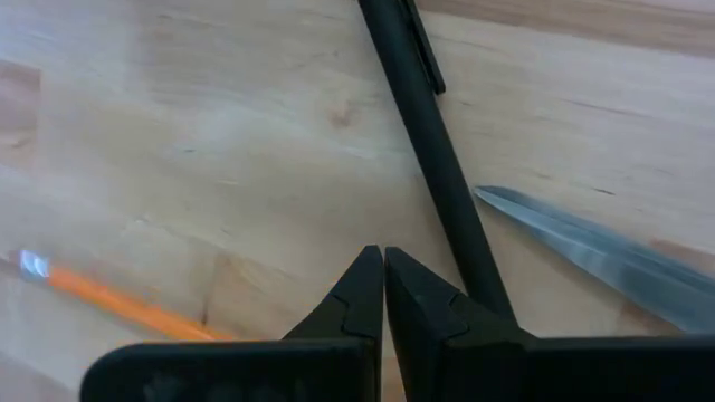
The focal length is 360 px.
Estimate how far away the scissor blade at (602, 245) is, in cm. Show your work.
Real span: about 1.2 cm
Edges: (588, 272), (611, 230)
Apparent span = sqrt((611 - 588)^2 + (272 - 230)^2) = 48 px
Distance from the camera = focal length * real span / apparent span = 360 * 1.2 / 48 = 9.0 cm
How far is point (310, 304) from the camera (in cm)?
12.1
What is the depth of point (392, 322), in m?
0.094
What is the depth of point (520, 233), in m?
0.100
